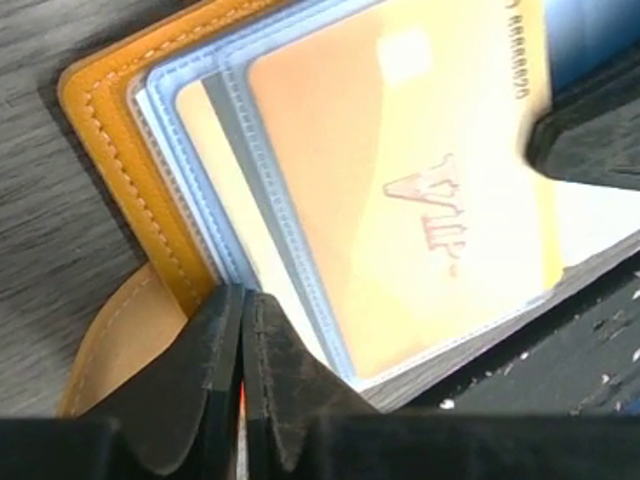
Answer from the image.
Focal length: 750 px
The scene depth at point 106,240 is 13.5 centimeters.
From where the picture was taken, point 522,353 is about 23.4 centimeters away.
Seen from the camera, point 226,352 lies at a depth of 11.0 centimeters.
The scene depth at point 322,334 is 16.4 centimeters.
Measured from the camera, the closer of point 559,355 and point 293,220 is point 293,220.
The distance between the lens and point 580,479 is 3.4 centimeters.
As the crow flies, point 559,355 to point 226,352 is 16.3 centimeters.
The direct distance between point 522,353 and point 293,220 works out to 11.7 centimeters.
